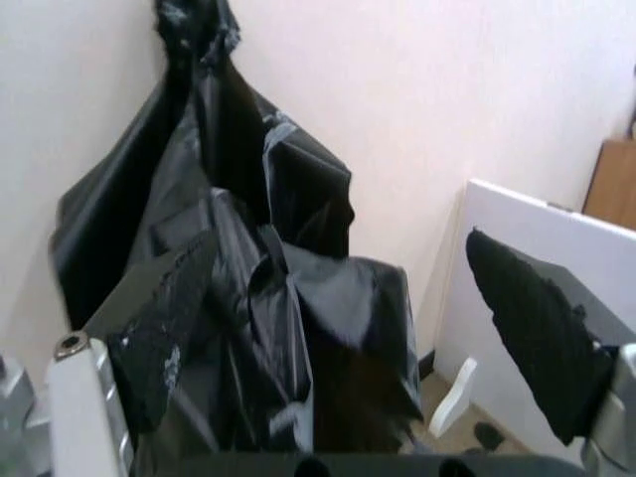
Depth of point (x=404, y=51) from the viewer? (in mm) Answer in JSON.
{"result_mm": 538}

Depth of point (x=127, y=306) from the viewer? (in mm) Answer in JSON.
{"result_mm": 81}

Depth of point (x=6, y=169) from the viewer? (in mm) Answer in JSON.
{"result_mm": 276}

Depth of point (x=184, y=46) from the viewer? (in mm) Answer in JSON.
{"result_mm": 299}

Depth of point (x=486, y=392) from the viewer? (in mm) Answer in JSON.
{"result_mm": 802}

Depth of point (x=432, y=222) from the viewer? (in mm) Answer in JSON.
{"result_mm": 727}

